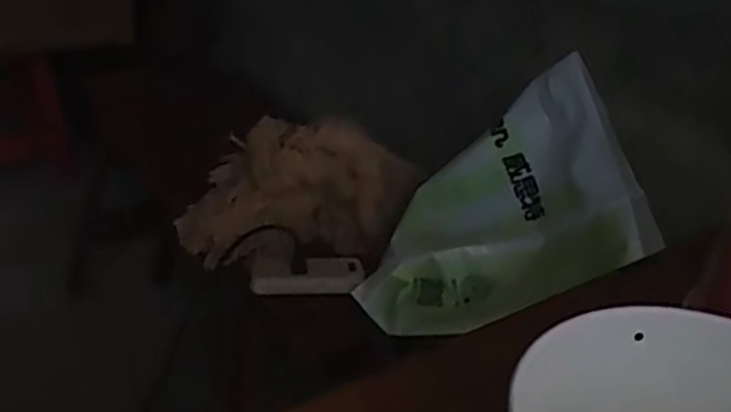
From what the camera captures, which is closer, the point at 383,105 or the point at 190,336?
the point at 190,336

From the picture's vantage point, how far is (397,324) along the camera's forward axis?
2.979 feet

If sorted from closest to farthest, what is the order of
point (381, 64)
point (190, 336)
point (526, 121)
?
point (526, 121) < point (190, 336) < point (381, 64)

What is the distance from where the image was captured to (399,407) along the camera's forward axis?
0.465 m

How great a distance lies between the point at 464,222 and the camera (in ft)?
2.932

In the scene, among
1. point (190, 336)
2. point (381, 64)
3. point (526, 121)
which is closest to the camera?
point (526, 121)

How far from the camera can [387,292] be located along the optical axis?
896mm

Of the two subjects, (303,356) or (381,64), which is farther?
(381,64)

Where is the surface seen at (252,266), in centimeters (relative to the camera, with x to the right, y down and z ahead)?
(-14.5, 7.7, 95.0)

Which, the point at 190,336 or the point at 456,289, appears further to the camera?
the point at 190,336

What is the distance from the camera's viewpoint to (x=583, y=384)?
14.66 inches

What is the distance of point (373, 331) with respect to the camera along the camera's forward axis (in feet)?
2.984

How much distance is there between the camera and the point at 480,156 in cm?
88.6

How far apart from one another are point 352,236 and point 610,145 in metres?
0.365

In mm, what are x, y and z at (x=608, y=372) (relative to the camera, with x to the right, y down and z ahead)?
(121, 83, 368)

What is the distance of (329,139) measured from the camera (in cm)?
95.5

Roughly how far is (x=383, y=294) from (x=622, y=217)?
291 mm

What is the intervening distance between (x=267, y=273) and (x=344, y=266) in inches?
3.87

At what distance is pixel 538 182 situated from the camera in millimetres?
860

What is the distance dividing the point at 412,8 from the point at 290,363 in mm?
695

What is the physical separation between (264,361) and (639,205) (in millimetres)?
489

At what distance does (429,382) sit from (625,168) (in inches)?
17.02

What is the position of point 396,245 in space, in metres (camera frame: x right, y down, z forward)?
(0.039, 0.049, 0.923)
